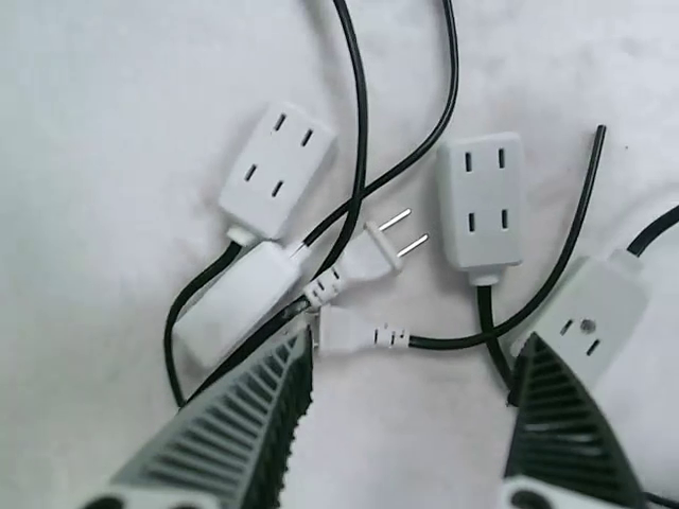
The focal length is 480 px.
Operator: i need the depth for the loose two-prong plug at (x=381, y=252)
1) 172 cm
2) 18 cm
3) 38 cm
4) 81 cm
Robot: 2)
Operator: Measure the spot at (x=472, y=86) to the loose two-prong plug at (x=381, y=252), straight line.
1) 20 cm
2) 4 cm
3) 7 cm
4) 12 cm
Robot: 3)
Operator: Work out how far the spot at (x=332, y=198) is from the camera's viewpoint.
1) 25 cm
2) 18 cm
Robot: 2)
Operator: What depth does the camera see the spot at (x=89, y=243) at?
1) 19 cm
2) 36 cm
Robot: 1)
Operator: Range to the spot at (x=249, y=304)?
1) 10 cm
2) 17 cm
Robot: 2)
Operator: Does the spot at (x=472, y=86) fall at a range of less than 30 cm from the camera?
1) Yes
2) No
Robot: 1)
